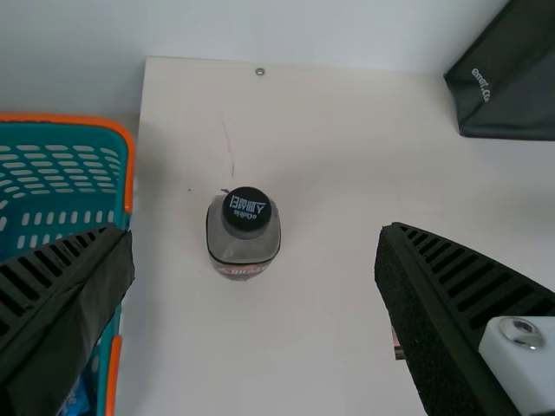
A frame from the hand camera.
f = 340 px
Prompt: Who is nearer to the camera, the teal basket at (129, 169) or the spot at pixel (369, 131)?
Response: the teal basket at (129, 169)

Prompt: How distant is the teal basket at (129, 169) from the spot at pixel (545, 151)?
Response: ~62.9 cm

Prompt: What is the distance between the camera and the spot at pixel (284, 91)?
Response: ~51.3 cm

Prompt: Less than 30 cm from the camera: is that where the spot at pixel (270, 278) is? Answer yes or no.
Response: no

